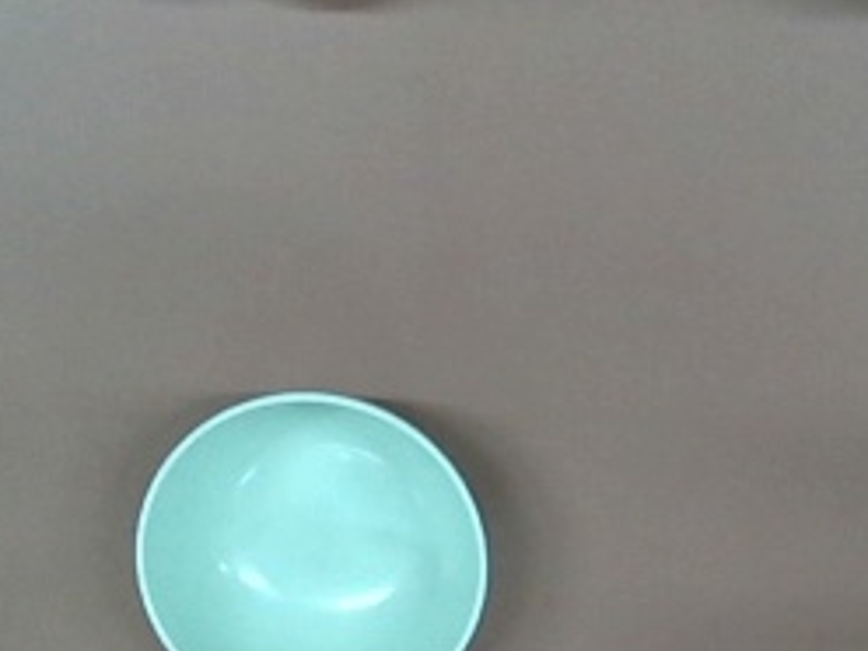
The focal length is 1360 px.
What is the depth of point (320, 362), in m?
0.559
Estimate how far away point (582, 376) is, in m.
0.558
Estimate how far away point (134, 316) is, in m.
0.555
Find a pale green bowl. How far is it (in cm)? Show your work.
Pixel: (313, 561)
Edges: (138, 560), (488, 560)
Size in the image = 488 - 138 = 350 px
Actual size ~ 14.0 cm
Depth = focal length * actual size / size in the image = 1360 * 14.0 / 350 = 54.4 cm
